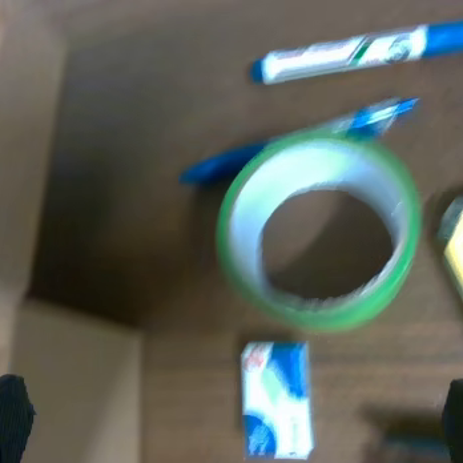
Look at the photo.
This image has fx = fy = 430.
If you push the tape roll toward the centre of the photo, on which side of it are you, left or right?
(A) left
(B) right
B
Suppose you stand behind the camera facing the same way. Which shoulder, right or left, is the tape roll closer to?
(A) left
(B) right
B
